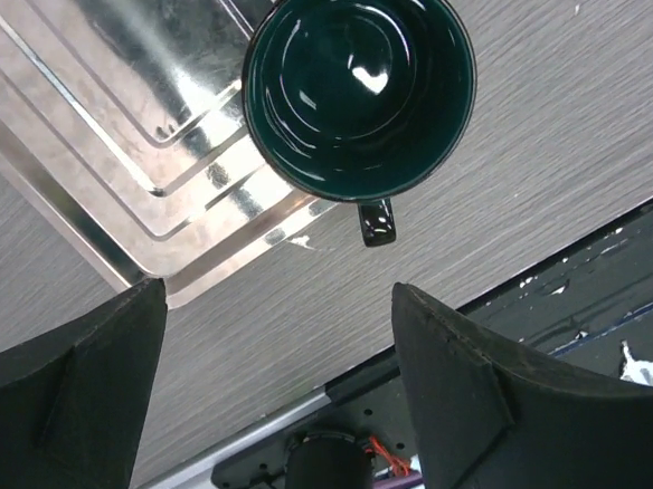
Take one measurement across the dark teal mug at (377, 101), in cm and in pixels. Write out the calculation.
Actual span ≈ 8.7 cm
Opposite edges: (259, 25), (452, 150)
Span in the image = sqrt((452 - 259)^2 + (150 - 25)^2) = 230 px
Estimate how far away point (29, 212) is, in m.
0.32
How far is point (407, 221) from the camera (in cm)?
29.4
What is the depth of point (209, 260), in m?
0.32
